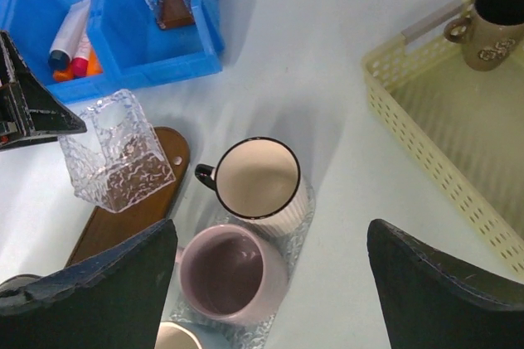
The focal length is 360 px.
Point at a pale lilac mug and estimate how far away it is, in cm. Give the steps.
Position in the image: (233, 269)
Opposite edges: (185, 248), (279, 304)
Span in pixels = sqrt((279 - 185)^2 + (304 - 248)^2) = 109 px
Physical span: about 11.5 cm
Distance from the camera = focal length * physical span / span in pixels = 360 * 11.5 / 109 = 38.0 cm
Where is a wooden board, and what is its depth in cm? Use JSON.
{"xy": [111, 228], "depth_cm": 45.6}
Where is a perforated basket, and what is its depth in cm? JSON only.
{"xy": [509, 130], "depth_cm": 41.7}
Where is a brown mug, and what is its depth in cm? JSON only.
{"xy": [489, 32], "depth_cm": 38.8}
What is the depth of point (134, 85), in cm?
53.6
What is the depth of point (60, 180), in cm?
53.2
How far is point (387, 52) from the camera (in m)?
0.404
